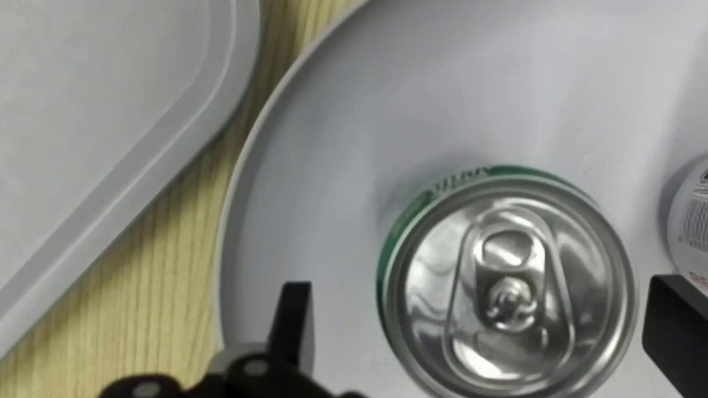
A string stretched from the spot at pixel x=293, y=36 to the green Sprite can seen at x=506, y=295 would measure 12.9 cm.
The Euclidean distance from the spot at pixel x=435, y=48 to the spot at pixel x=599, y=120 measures 6.7 cm.
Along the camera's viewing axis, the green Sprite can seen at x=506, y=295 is 14.7 cm out.
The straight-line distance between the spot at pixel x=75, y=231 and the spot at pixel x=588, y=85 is 19.3 cm.
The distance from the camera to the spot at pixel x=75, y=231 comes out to 22.3 cm.
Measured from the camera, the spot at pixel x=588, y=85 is 22.8 cm away.
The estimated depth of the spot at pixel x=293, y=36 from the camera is 22.8 cm.
